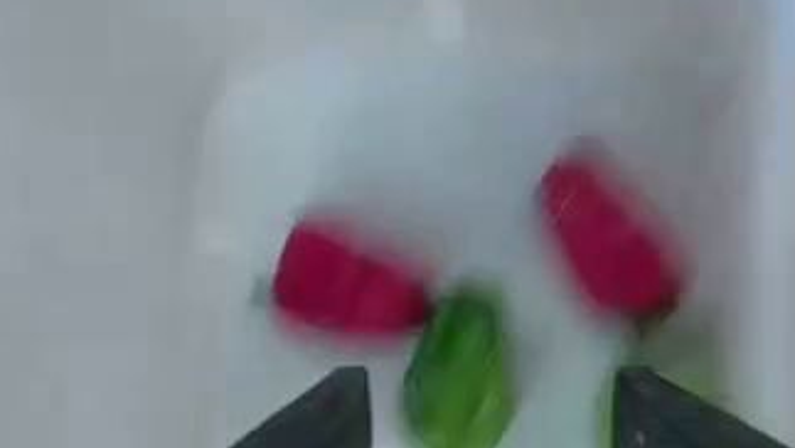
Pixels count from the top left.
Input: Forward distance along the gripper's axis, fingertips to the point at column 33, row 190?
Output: 41mm
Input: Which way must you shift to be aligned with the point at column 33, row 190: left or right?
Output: left
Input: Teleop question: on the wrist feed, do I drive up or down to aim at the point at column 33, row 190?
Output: up
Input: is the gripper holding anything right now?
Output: Nothing clearly held
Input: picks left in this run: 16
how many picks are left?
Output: 16 picks
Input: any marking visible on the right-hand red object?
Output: Yes, there's a thin, light diagonal line near its upper end.
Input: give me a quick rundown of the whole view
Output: Two rounded red objects and some green ones sit on a pale, whitish surface. Dark gripper fingers come in from the bottom edge. The image is quite blurry, so it's hard to say exactly what the objects are.
